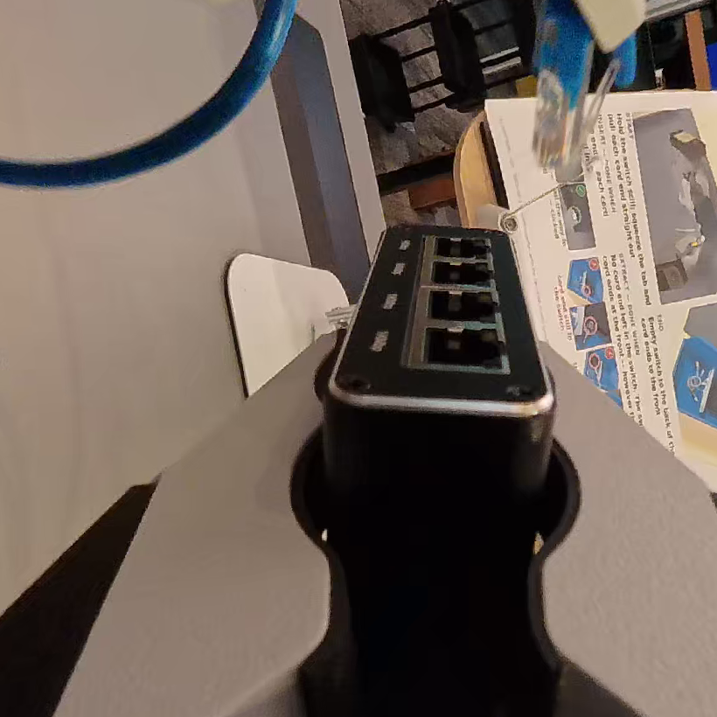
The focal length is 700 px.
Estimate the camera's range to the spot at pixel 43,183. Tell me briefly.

That's 176 mm.

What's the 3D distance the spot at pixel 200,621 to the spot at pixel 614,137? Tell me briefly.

Around 451 mm, point to point.

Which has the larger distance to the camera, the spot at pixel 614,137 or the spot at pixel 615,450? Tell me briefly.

The spot at pixel 614,137 lies farther out.

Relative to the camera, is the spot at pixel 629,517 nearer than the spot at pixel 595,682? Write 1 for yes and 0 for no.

0

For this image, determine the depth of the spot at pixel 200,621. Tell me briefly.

About 75 mm.

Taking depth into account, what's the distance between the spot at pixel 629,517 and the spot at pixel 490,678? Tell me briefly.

About 30 mm apart.

